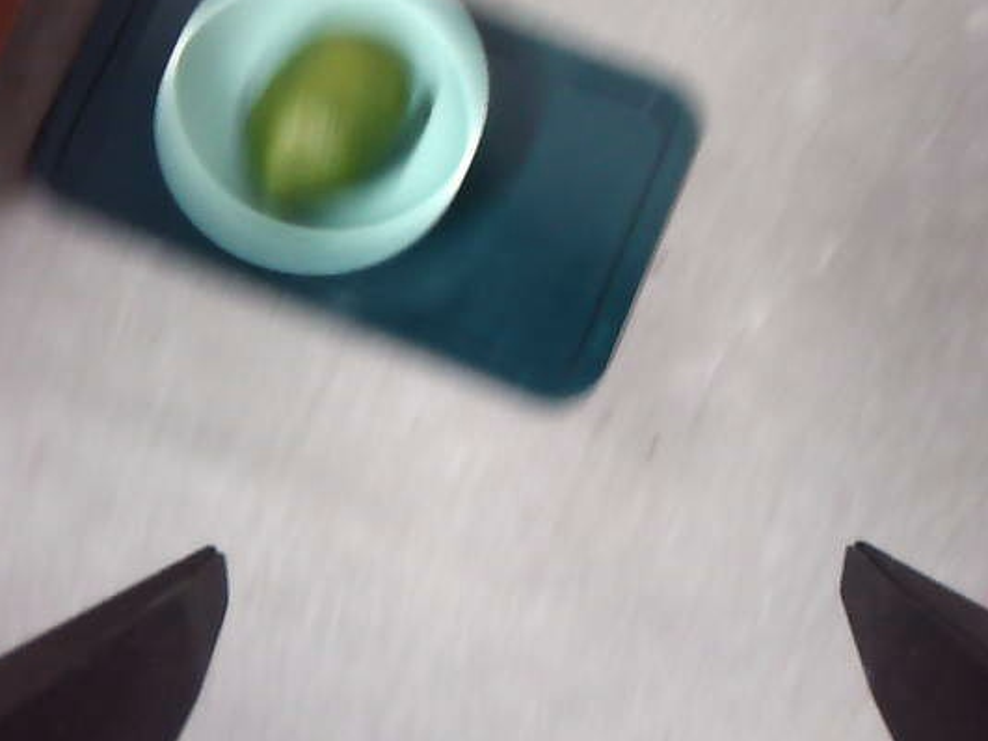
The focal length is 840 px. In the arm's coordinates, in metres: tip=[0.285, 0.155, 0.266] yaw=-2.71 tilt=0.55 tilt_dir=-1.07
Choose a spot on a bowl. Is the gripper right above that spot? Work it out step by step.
Bowl: pixel (205, 177)
Going straight down, the gripper lands at: (552, 539)
Error right in the picture ≈ -0.136 m
Error up in the picture ≈ 0.137 m
Picture right, in the arm's axes = (cos(yaw), sin(yaw)) = (cos(-2.71), sin(-2.71)) = (-0.908, -0.418)
Picture up, in the arm's axes = (-sin(yaw), cos(yaw)) = (0.418, -0.908)
Move = error right * picture right + error up * picture up = -0.136 * (-0.908, -0.418) + 0.137 * (0.418, -0.908) = (0.181, -0.068) m
New position = tip + move = (0.285, 0.155) + (0.181, -0.068) = (0.466, 0.087) m
Distance to move = sqrt(0.181^2 + (-0.068)^2) = 0.193 m
Lined up (within 0.02 m)? 0.193 >= 0.02, so no
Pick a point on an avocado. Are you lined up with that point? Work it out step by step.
Avocado: pixel (324, 121)
Going straight down, the gripper lands at: (552, 539)
Error right in the picture ≈ -0.090 m
Error up in the picture ≈ 0.160 m
Picture right, in the arm's axes = (cos(yaw), sin(yaw)) = (cos(-2.71), sin(-2.71)) = (-0.908, -0.418)
Picture up, in the arm's axes = (-sin(yaw), cos(yaw)) = (0.418, -0.908)
Move = error right * picture right + error up * picture up = -0.090 * (-0.908, -0.418) + 0.160 * (0.418, -0.908) = (0.149, -0.108) m
New position = tip + move = (0.285, 0.155) + (0.149, -0.108) = (0.434, 0.047) m
Distance to move = sqrt(0.149^2 + (-0.108)^2) = 0.184 m
Lined up (within 0.02 m)? 0.184 >= 0.02, so no
